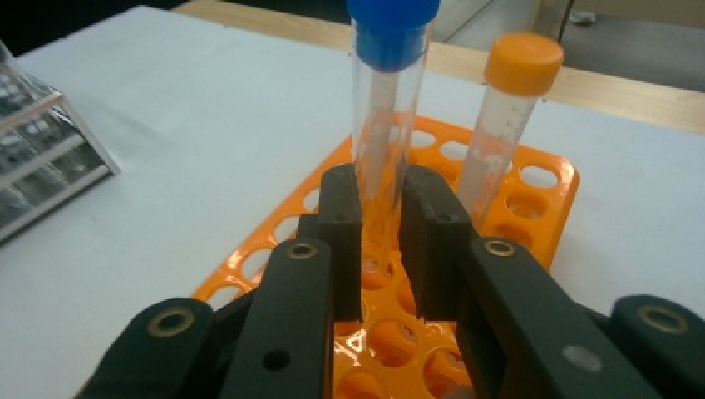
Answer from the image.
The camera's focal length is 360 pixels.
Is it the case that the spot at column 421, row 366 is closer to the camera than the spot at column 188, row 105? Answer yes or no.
yes
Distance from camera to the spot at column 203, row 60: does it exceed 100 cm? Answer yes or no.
no
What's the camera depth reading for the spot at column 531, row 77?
10.7 cm
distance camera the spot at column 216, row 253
23.0 cm
